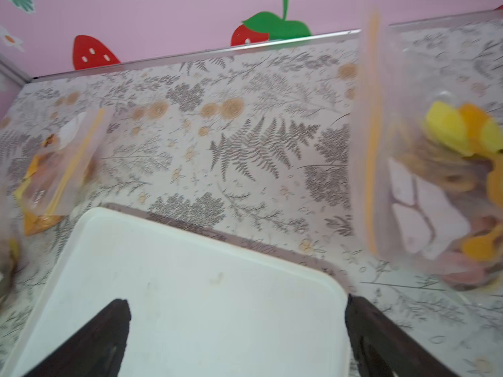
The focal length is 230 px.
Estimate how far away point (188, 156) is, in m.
0.348
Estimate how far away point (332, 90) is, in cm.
32.0
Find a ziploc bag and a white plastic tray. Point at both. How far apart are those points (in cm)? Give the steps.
Ziploc bag: at (64, 163), depth ≈ 30.6 cm
White plastic tray: at (237, 322), depth ≈ 23.7 cm
Offset across the image ≈ 28.7 cm
Depth offset = 30.6 - 23.7 = 6.9 cm
Straight-line distance = √(offset across the image² + depth offset²) = √(28.7² + 6.9²) = 29.5 cm
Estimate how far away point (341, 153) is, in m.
0.280
